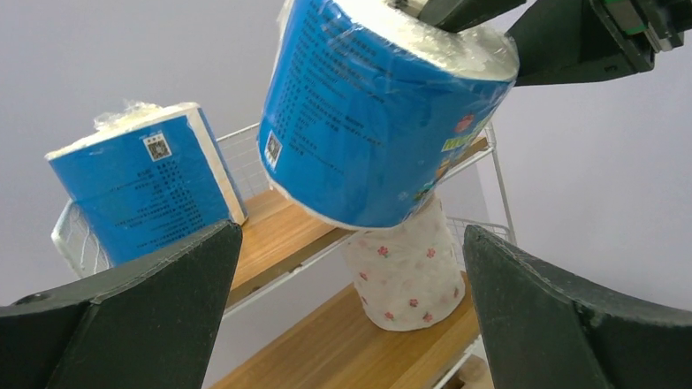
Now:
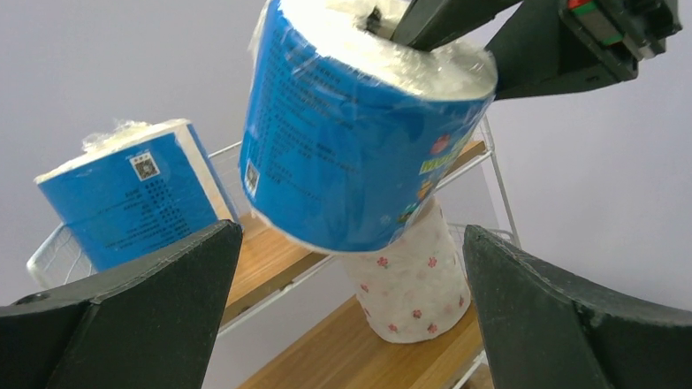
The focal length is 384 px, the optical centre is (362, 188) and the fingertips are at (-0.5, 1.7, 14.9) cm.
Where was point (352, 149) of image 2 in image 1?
[380, 123]
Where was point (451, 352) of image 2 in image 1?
[445, 340]
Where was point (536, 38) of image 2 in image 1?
[556, 27]
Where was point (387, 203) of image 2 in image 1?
[407, 180]
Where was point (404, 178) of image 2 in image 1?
[426, 154]
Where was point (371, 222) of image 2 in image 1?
[389, 198]
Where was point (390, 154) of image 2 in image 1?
[416, 129]
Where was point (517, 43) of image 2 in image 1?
[538, 31]
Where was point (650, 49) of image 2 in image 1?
[668, 42]
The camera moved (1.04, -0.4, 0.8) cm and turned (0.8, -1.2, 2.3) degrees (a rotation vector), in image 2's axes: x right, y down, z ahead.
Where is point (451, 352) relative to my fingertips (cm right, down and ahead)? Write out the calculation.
Same point in image 1: (445, 340)
Lens distortion: small
Without the rotation = (445, 340) rotated by (-0.8, 1.2, -2.3) degrees = (460, 343)
Shift in x = 460 - 451 = 9 px, too small to triangulate
Estimated depth ≈ 33.8 cm
Right of the camera ≈ 7.8 cm
Down from the camera ≈ 14.6 cm
Offset = (right, down, depth) - fingertips = (7.8, 14.6, 33.8) - (-0.5, 1.7, 14.9) = (8.3, 12.9, 18.9) cm
Between the fingers? no
